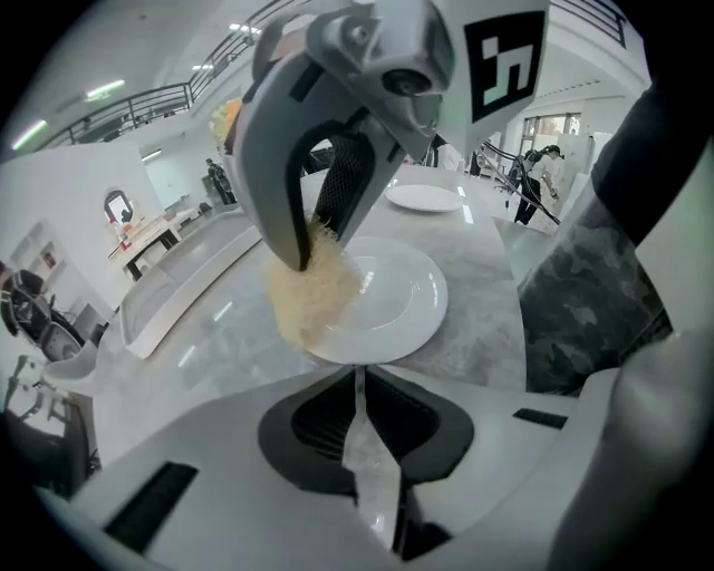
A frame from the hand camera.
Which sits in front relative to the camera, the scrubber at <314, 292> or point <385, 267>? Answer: The scrubber at <314, 292>.
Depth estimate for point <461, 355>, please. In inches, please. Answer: 4.3 inches.
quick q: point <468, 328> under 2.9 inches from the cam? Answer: No.
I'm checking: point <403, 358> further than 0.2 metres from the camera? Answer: No.
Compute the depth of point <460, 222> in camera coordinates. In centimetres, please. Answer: 24.2 centimetres.
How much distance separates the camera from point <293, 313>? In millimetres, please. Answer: 118 millimetres.
